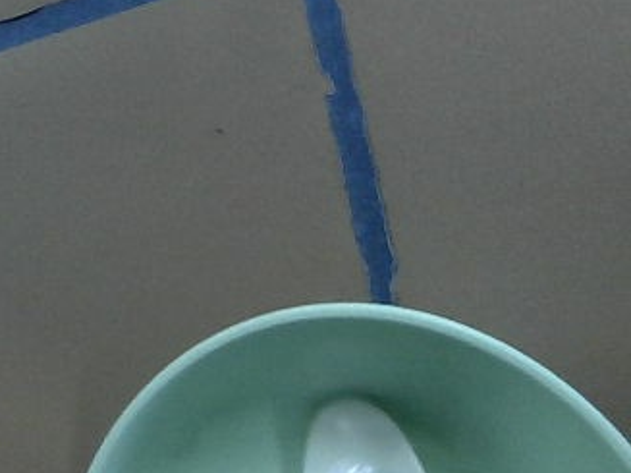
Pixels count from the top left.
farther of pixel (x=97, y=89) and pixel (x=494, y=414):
pixel (x=97, y=89)
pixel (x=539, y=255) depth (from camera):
23.5 cm
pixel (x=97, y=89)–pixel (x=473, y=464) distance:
15.2 cm
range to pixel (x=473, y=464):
22.5 cm
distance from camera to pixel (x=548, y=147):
23.4 cm
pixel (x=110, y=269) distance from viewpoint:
26.7 cm
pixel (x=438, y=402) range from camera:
21.8 cm
